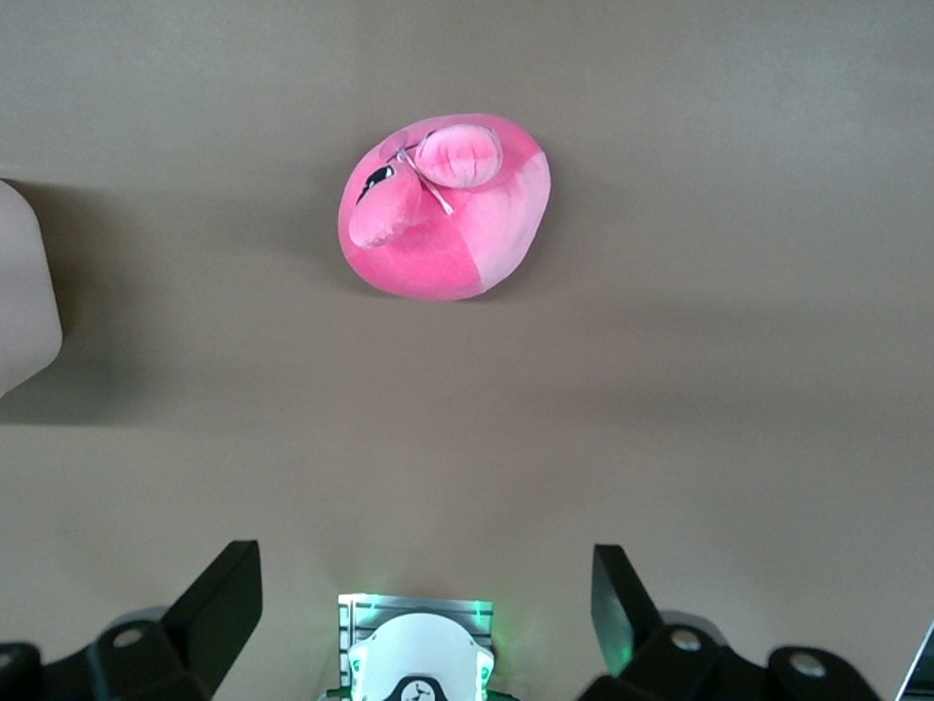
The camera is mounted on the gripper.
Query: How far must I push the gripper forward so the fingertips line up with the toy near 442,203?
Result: 24.0 cm.
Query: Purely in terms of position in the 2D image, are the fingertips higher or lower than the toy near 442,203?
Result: Lower.
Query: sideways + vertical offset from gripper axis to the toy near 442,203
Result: Left 0.6 cm / up 13.5 cm.
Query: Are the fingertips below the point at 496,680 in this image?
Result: No.
